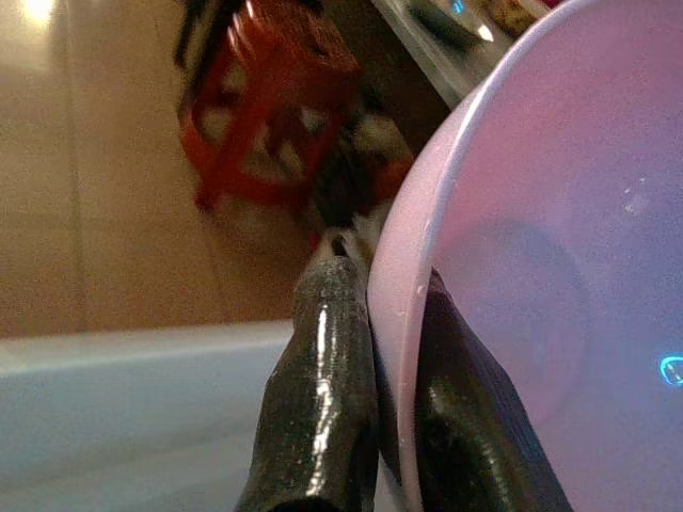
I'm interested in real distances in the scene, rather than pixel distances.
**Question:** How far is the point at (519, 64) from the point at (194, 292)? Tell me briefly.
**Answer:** Roughly 90.3 cm in a straight line.

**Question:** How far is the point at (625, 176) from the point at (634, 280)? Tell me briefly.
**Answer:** Roughly 3.4 cm in a straight line.

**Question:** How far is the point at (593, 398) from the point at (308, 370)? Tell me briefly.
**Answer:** Roughly 12.5 cm in a straight line.

